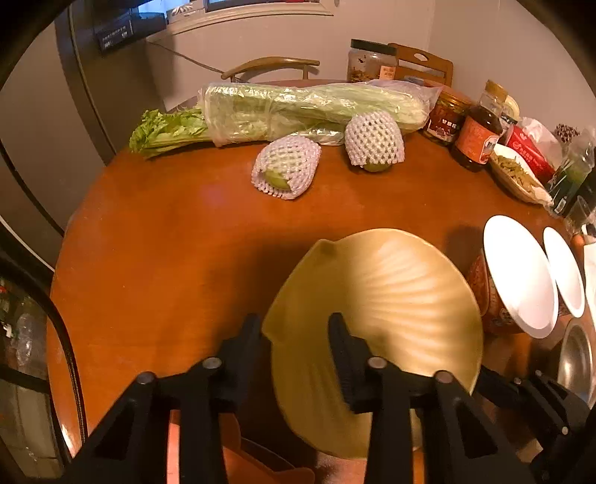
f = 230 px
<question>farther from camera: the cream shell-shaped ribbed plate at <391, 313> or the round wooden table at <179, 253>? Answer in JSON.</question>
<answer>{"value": "round wooden table"}</answer>
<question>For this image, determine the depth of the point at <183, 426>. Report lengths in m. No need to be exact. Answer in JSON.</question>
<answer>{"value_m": 0.05}</answer>
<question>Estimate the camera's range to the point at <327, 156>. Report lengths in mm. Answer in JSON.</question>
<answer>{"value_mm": 248}</answer>
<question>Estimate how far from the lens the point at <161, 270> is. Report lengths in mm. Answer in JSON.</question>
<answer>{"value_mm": 171}</answer>
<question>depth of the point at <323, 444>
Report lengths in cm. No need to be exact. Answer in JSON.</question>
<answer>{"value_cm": 9}</answer>
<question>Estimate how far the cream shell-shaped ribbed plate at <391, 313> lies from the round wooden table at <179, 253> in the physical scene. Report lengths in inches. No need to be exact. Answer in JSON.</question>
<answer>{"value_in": 7}</answer>
